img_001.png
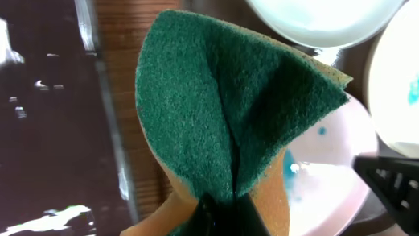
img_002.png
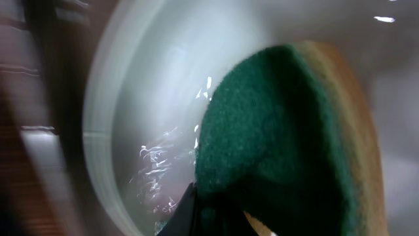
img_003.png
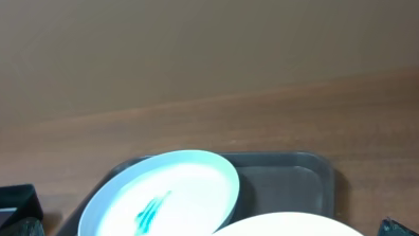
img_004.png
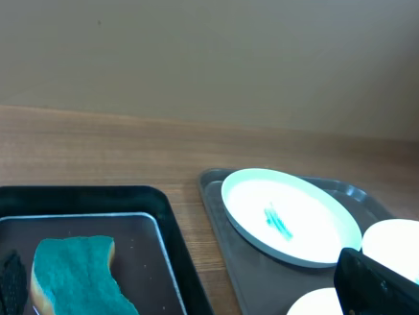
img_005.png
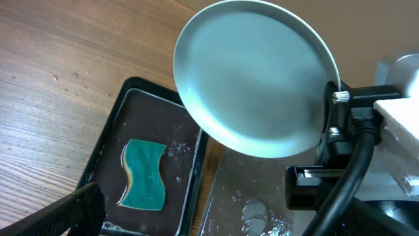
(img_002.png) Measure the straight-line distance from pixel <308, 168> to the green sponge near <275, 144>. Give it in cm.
1.7
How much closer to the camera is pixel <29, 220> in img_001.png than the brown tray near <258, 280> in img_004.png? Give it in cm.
13.4
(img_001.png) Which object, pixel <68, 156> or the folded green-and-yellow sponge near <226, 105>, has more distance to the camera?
pixel <68, 156>
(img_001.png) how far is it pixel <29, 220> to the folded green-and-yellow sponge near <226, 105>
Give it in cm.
19.4
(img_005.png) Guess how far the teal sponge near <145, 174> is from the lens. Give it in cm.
36.4
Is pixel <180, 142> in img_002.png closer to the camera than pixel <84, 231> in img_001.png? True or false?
True
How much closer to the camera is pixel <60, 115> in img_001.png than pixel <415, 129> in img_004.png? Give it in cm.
72.3
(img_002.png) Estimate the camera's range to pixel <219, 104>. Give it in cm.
8.6
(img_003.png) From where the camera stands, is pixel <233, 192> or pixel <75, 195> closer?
pixel <233, 192>
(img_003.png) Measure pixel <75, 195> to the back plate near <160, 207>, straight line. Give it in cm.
15.5
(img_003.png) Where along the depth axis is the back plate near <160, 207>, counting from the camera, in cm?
40.2
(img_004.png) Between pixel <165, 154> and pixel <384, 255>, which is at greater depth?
pixel <165, 154>
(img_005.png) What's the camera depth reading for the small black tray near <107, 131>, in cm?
37.8
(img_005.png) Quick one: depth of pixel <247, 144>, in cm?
28.1
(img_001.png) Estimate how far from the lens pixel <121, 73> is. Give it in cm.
18.9
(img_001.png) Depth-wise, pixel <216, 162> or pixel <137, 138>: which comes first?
pixel <216, 162>
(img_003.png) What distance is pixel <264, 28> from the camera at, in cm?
58.0
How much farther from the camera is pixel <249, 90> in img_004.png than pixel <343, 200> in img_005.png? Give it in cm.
60.0
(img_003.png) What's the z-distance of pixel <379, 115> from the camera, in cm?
45.8
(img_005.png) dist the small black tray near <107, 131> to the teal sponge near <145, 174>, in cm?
10.2
